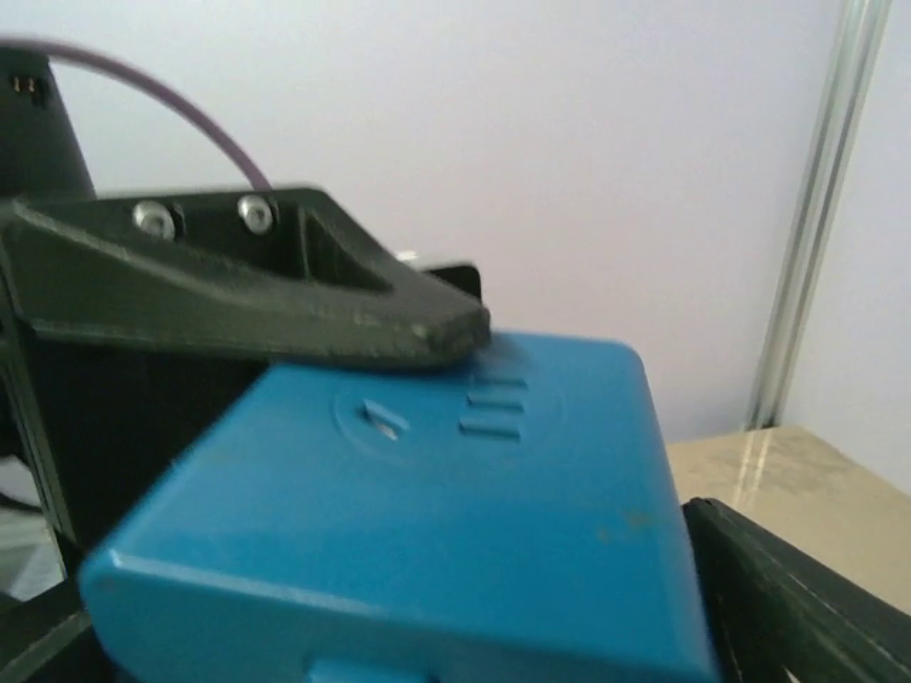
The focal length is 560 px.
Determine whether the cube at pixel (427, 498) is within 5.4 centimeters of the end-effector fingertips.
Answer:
yes
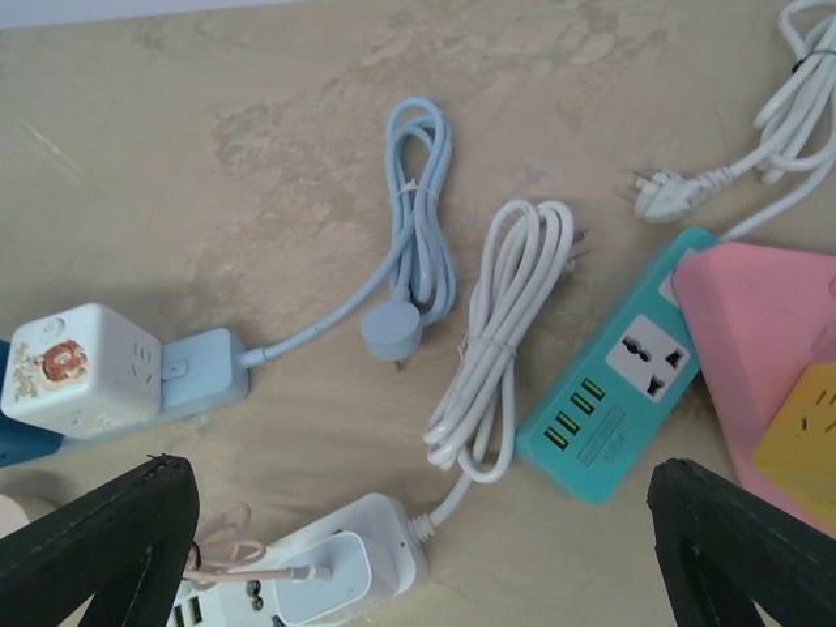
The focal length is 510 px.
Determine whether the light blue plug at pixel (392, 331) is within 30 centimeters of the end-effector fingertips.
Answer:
yes
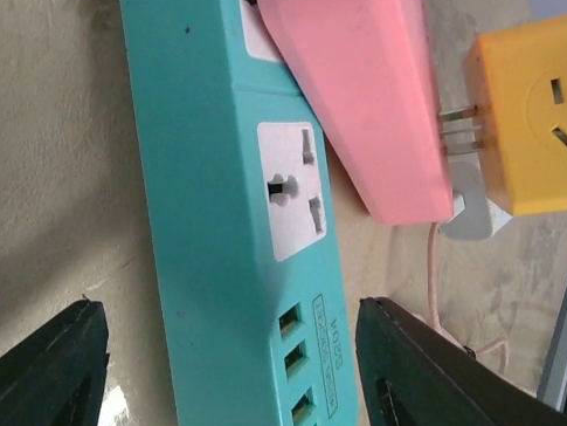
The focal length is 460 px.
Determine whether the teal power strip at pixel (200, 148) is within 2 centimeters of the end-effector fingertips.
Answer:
no
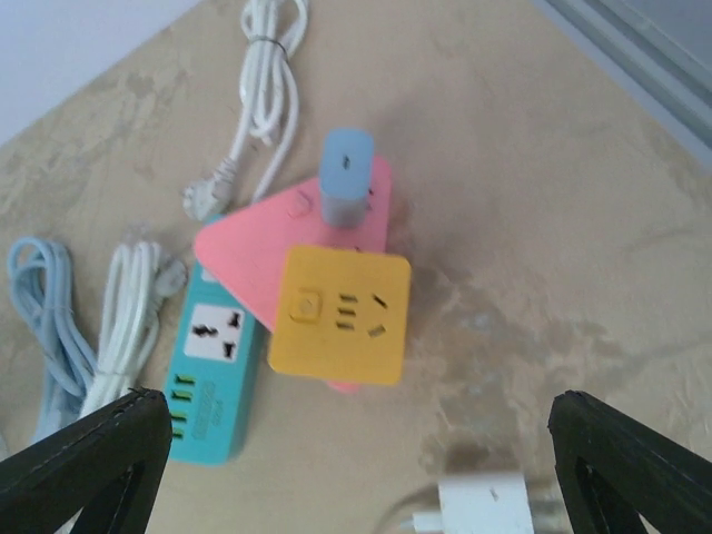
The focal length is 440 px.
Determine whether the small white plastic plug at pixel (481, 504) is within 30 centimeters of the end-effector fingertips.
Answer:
yes
